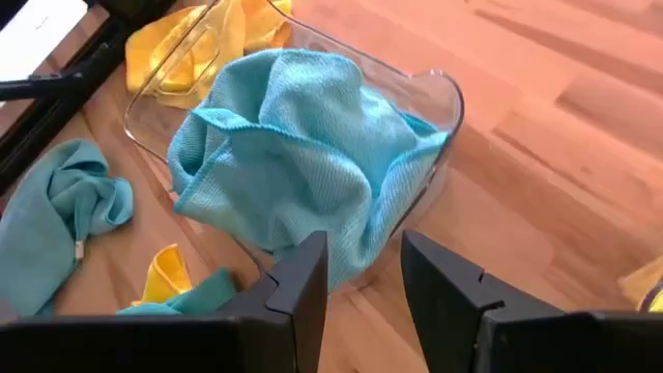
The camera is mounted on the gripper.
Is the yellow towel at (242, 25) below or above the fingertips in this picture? above
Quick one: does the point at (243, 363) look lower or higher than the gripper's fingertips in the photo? lower
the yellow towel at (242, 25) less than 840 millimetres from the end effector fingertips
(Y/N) Y
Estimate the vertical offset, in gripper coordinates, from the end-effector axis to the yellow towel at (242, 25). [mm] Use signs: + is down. -97
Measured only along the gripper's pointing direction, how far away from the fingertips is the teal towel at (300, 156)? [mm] 80
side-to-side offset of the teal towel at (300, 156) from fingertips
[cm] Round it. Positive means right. -3
